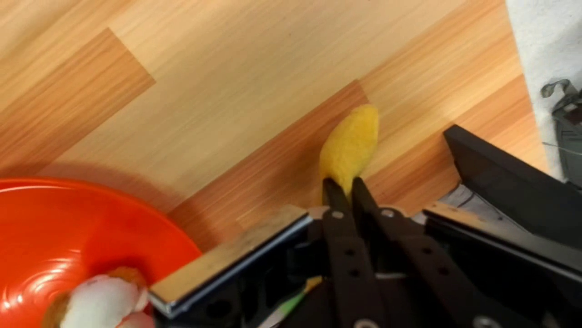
**Straight-line distance, the wooden counter at 218,100 to pixel 356,59 in inches? Round it. Not visible? Then just say absent.**
Somewhere around 3 in.

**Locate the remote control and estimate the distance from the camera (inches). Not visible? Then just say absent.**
absent

